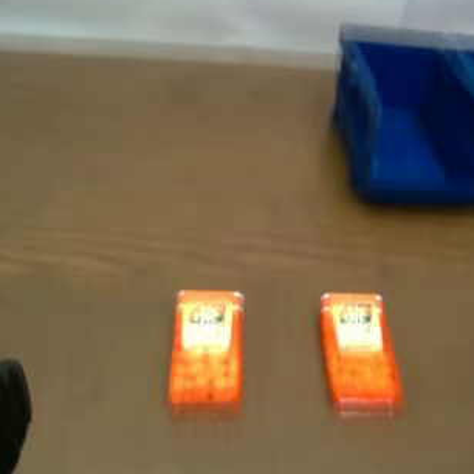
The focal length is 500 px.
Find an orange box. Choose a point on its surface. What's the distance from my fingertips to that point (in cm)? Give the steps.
Where the fingertips would meet: at (261, 396), depth ≈ 9.6 cm
Orange box: at (361, 366), depth ≈ 27.7 cm
Forward = object depth − fingertip depth = 27.7 − 9.6 = 18.1 cm
Right of the fingertips ≈ 5.6 cm
Down from the fingertips ≈ 5.0 cm
Straight-line distance = √(forward² + right² + down²) = √(18.1² + 5.6² + 5.0²) = 19.6 cm
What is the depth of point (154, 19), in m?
0.549
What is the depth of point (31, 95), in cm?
47.1
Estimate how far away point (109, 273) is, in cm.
32.2
